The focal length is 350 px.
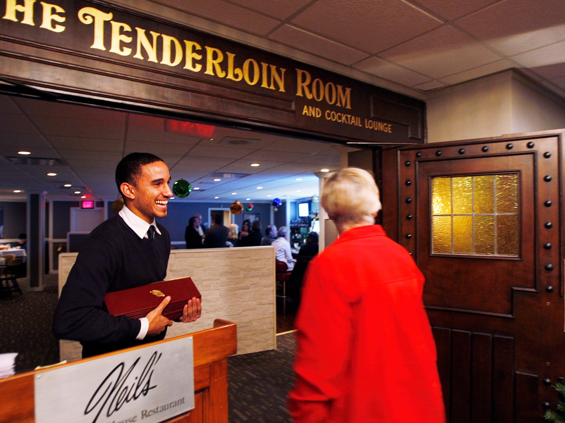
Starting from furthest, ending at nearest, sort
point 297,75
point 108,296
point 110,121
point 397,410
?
point 110,121, point 297,75, point 108,296, point 397,410

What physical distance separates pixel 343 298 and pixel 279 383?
2686mm

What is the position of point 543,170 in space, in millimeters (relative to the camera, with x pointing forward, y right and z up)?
(2285, 1705, 271)

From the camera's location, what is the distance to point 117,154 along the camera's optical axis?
18.7 feet

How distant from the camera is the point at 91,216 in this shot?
15.7 meters

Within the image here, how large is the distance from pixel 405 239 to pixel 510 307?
0.80 metres

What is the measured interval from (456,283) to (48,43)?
277 cm

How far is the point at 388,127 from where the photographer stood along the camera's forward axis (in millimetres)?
2845

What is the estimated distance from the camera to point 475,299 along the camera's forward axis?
2.47m

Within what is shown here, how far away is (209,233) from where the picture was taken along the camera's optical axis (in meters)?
6.37

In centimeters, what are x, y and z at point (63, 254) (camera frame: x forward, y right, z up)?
(349, -216, -42)

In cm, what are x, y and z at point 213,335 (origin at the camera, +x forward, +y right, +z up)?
(122, -24, -43)

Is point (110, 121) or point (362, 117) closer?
point (362, 117)

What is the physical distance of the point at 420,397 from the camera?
3.54 ft

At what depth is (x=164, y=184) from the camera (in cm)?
154

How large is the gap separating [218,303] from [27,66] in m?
3.01

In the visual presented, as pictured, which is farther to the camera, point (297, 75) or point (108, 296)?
point (297, 75)

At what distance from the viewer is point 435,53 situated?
8.04ft

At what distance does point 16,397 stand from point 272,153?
16.8 ft

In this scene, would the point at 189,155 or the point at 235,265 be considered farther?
the point at 189,155

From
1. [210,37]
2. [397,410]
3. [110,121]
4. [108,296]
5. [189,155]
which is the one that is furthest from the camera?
[189,155]

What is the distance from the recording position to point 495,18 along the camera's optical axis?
2043 mm

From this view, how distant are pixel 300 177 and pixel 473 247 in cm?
656
